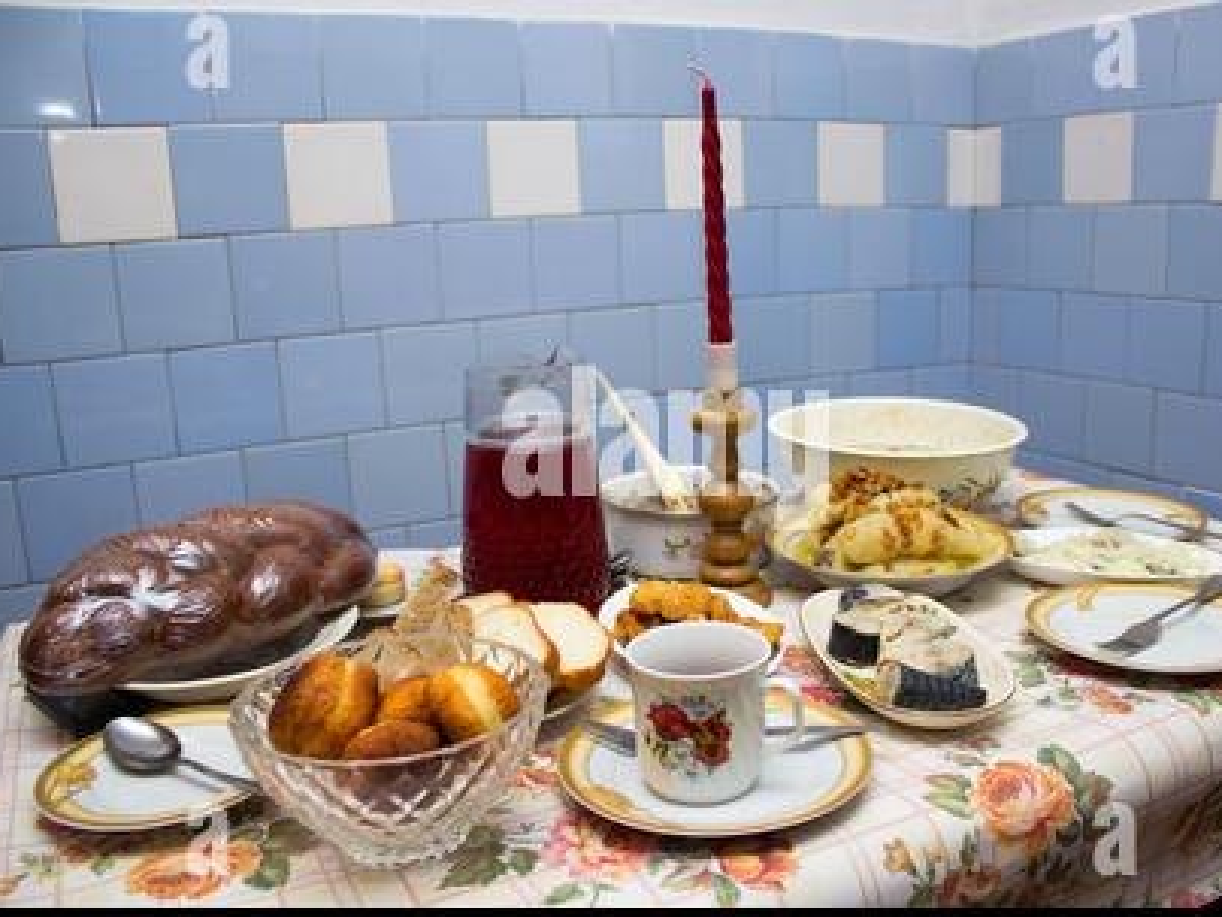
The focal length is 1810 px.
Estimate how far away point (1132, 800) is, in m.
1.212
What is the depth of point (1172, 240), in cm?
216.7
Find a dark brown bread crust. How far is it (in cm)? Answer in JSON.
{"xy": [192, 594], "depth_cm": 129.1}
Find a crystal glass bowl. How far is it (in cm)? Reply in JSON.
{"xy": [397, 782], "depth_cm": 108.5}
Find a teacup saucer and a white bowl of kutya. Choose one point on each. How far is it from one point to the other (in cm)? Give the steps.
Teacup saucer: at (739, 815), depth ≈ 114.2 cm
White bowl of kutya: at (902, 443), depth ≈ 181.1 cm
Difference in the image plane ≈ 31.4 cm
Depth difference = 181.1 - 114.2 = 66.9 cm
Straight-line distance = √(difference in the image plane² + depth difference²) = √(31.4² + 66.9²) = 73.9 cm
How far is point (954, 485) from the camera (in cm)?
161.3
